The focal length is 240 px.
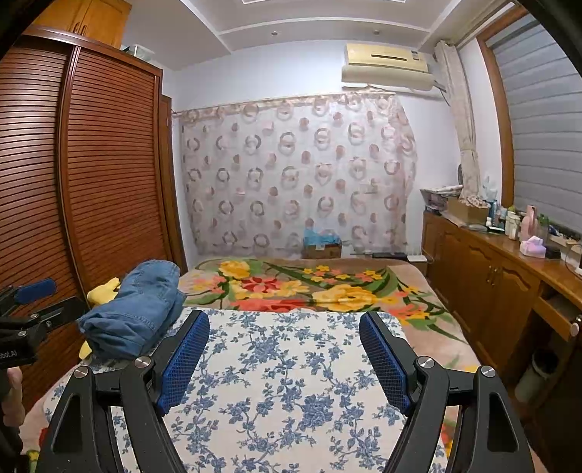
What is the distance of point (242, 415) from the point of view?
37.1 cm

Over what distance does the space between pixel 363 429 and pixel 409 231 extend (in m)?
2.442

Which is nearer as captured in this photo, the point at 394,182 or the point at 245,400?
the point at 245,400

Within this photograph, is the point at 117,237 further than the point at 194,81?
No

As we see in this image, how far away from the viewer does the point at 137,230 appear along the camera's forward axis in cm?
126.5

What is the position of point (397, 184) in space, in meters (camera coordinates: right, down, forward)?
(1.144, -0.566, 2.338)

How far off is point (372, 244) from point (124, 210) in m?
2.322

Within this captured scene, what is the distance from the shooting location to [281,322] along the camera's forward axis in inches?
28.38

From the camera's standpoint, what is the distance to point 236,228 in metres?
2.688

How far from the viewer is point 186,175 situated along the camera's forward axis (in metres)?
2.629

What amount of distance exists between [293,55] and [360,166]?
149.8 cm

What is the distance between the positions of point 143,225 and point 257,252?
1.522 m

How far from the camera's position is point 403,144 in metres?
2.236

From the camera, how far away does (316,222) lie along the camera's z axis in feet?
8.373

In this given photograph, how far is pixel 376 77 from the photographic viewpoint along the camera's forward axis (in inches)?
73.32

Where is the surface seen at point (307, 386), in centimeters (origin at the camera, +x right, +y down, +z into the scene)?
(4.0, 33.1, 45.3)

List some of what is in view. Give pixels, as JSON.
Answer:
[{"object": "pants", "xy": [135, 308]}]

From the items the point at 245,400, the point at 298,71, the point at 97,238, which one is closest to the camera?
the point at 245,400
